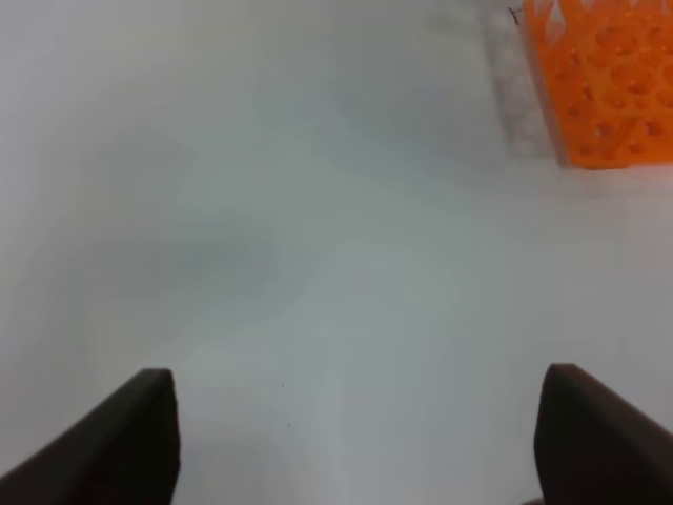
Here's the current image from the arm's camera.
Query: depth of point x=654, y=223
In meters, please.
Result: ~0.432m
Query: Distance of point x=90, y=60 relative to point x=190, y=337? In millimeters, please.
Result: ~241mm
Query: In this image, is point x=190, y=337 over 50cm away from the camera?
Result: no
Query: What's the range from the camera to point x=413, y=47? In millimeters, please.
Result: ~506mm
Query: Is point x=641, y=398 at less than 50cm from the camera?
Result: yes
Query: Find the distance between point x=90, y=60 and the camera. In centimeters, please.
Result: ~47.9cm
